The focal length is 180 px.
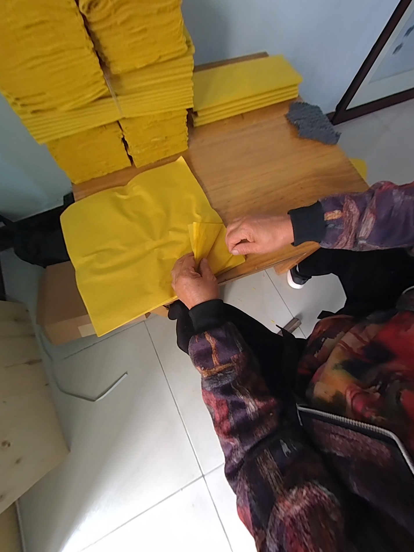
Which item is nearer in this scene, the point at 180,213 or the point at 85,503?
the point at 180,213

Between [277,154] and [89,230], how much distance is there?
494 mm

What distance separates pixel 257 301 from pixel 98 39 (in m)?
0.831

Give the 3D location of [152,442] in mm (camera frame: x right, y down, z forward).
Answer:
(-199, 614, 679)

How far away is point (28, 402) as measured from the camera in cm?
64.1

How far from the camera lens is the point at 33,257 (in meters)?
0.739

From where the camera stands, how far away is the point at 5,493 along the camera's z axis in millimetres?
494

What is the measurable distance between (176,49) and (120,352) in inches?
35.20

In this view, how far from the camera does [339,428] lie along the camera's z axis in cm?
17.9

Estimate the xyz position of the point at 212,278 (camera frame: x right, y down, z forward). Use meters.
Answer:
(0.010, 0.004, 0.323)

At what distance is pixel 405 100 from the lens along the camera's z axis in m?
1.215

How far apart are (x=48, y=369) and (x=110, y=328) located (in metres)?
0.670

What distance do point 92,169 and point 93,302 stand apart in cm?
30.8

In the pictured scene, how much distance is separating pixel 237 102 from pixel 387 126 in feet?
4.699

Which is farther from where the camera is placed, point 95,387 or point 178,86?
point 95,387

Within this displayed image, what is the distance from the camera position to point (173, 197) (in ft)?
1.377

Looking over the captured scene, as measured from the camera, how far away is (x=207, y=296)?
0.302 metres

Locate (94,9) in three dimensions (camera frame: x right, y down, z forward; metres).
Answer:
(-0.147, -0.349, 0.241)

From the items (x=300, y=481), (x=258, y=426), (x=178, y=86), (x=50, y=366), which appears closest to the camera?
(x=300, y=481)

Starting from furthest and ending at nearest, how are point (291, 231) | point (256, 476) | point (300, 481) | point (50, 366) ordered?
point (50, 366) → point (291, 231) → point (256, 476) → point (300, 481)

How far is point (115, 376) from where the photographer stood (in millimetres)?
746

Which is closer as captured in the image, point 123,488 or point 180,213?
point 180,213

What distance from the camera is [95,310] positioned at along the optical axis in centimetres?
34.6
